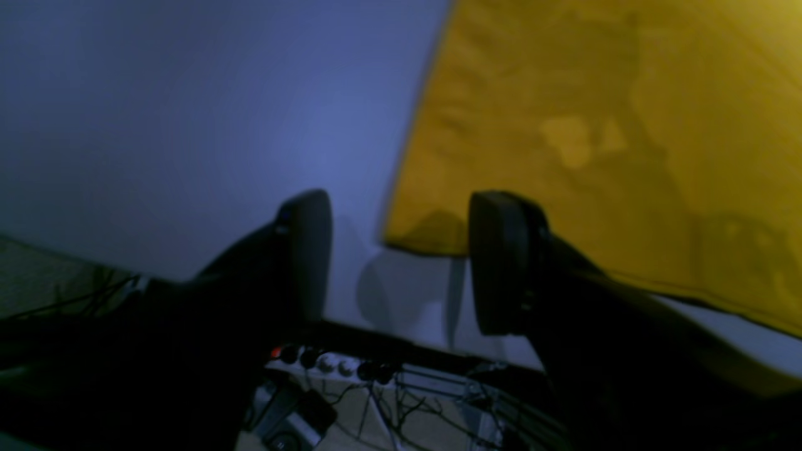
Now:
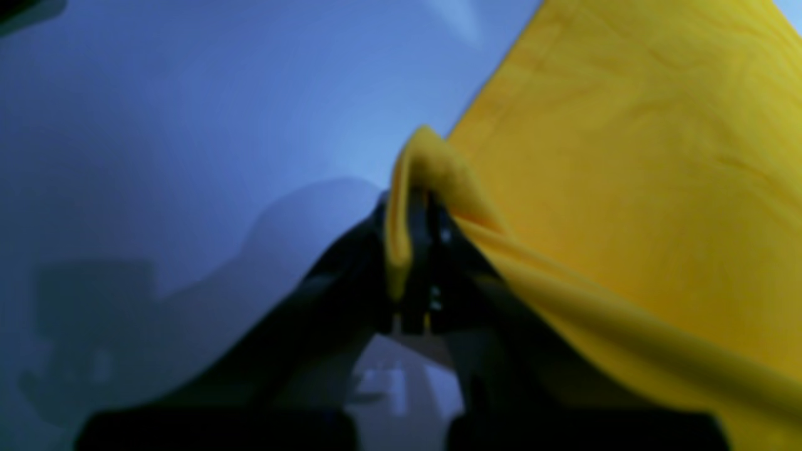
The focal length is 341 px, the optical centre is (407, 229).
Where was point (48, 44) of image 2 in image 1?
out of view
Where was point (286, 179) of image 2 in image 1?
out of view
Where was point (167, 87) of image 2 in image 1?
out of view
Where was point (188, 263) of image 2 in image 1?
out of view
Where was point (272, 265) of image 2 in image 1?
out of view
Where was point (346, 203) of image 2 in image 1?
out of view
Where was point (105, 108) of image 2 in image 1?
out of view
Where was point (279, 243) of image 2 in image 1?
out of view
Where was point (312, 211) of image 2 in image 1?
out of view
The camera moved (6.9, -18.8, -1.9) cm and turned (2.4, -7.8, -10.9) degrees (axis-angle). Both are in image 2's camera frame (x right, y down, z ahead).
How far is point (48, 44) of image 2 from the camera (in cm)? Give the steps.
In image 1: out of view, so can't triangulate
Depth by eye: about 19.2 cm
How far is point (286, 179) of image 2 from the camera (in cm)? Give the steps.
In image 1: out of view, so can't triangulate
Depth by eye: about 19.2 cm
